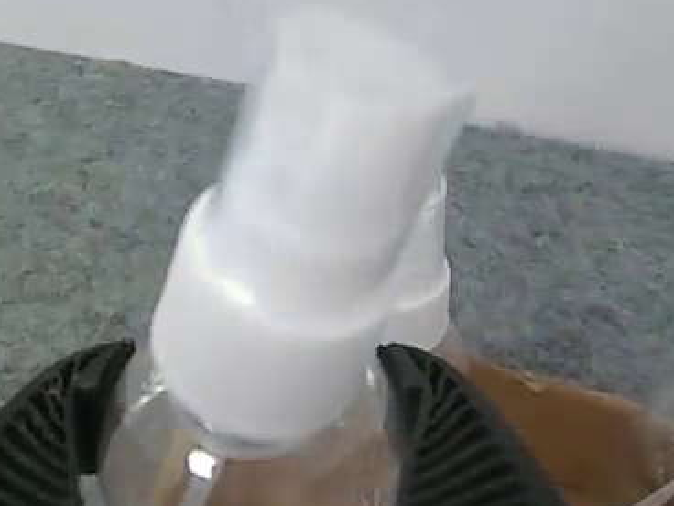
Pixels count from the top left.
### what depth is point <21, 483> at
(in centimeters) Reply in plain English.
Close to 9.0 centimetres.

### How far is point <640, 283> from me, looking through this camera? (in centimeters) Reply in plain English.
Approximately 34.1 centimetres.

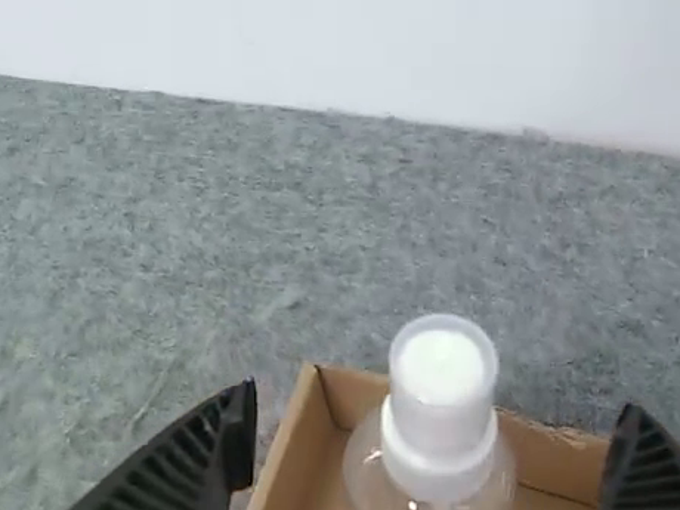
### what depth is point <592, 423> at
(in centimeters) Reply in plain English.
Close to 25.9 centimetres.

### How far is point <278, 495> from me, looking through this camera? (in centimeters) Reply in plain English.
Approximately 20.6 centimetres.

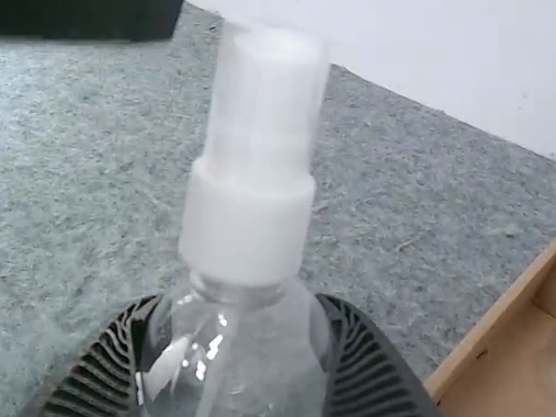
### what depth is point <537, 416> at
(in centimeters) Reply in plain English.
Close to 24.6 centimetres.

### How far is the held bottle at <231, 380> from me, looking through this camera? (in centimeters) Reply in plain English.
Approximately 9.6 centimetres.

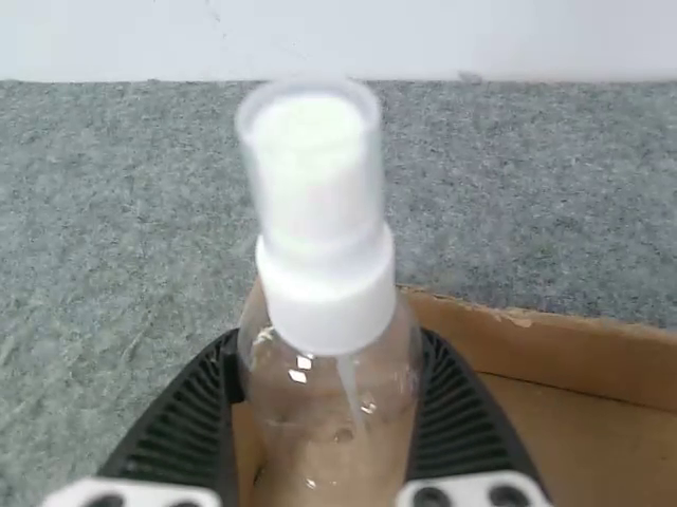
### what depth is point <572, 54> at
(in centimeters) Reply in plain English.
Close to 27.1 centimetres.

### How far is point <515, 106> from me, looking through this camera? (in centimeters) Reply in plain English.
Approximately 27.7 centimetres.

